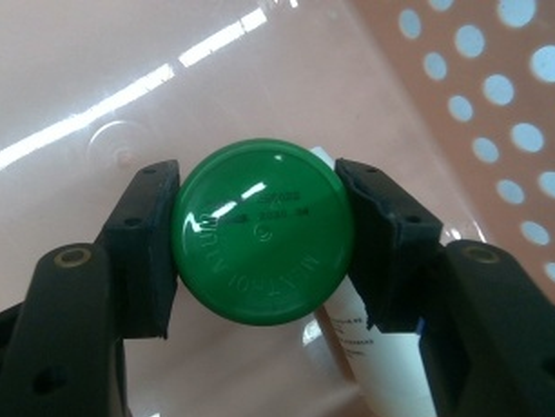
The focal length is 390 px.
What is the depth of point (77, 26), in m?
0.13
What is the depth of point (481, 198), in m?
0.14
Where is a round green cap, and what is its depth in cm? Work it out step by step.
Pixel: (263, 232)
Edge pixels: (262, 138), (262, 325)
Apparent size = 325 - 138 = 187 px
Real size ~ 4.3 cm
Distance = focal length * real size / apparent size = 390 * 4.3 / 187 = 9.0 cm
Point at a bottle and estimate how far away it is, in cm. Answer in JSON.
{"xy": [385, 361], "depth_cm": 10.6}
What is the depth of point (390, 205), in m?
0.08
